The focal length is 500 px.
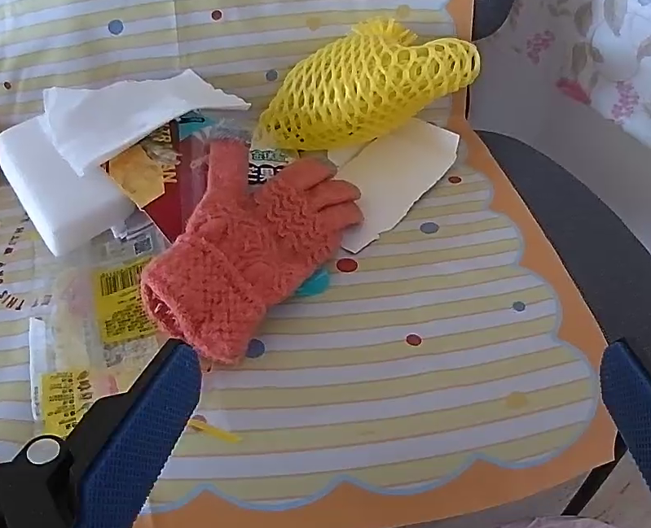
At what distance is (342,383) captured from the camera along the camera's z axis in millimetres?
294

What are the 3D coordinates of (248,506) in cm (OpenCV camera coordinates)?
(-4.6, 13.5, 25.4)

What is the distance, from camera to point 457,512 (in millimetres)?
261

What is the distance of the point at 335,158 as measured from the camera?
17.78 inches

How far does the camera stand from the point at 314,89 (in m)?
0.382

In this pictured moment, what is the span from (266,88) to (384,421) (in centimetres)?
34.5

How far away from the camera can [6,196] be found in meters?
0.443

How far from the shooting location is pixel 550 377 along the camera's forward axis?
0.939ft

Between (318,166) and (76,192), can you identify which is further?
(318,166)

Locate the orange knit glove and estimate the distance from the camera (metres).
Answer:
[252,241], 0.324 metres

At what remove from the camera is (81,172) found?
11.61 inches

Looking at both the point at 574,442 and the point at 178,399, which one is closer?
the point at 178,399

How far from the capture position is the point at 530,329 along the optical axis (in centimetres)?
31.3

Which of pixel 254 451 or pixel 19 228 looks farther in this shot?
pixel 19 228

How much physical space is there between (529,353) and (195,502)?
0.222m

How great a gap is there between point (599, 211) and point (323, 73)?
265mm

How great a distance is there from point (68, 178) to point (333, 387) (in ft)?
0.703

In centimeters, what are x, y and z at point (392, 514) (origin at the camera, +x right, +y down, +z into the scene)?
(3.3, 14.3, 25.7)
